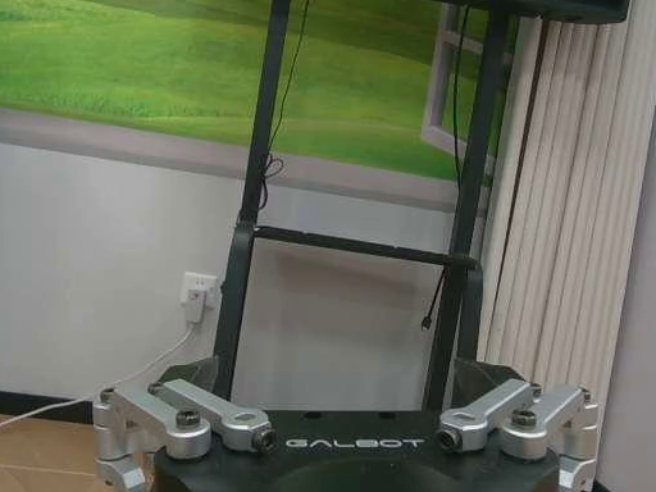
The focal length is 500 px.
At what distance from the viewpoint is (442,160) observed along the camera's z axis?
1.34 metres

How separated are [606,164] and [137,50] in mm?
1190

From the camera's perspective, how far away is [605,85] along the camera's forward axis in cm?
123.3

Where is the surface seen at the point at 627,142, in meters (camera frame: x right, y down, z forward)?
(0.734, -0.253, 1.245)

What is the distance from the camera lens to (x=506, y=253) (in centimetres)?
124.9

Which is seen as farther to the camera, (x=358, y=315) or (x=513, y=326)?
(x=358, y=315)

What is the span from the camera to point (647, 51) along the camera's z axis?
4.051 ft

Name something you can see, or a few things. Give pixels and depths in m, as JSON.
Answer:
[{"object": "black TV stand", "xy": [358, 246], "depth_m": 1.031}, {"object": "wall socket", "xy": [200, 291], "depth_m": 1.264}]

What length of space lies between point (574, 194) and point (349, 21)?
27.99 inches

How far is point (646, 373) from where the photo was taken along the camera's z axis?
1213 mm

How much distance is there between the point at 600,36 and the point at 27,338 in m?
1.61

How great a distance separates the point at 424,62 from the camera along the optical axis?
1317 mm

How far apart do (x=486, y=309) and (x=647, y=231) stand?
1.489 ft

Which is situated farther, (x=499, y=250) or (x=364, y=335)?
(x=364, y=335)

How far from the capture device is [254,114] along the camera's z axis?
4.180 feet

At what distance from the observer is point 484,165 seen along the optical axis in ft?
4.43

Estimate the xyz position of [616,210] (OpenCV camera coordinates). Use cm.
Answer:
(71.4, -8.7, 125.4)
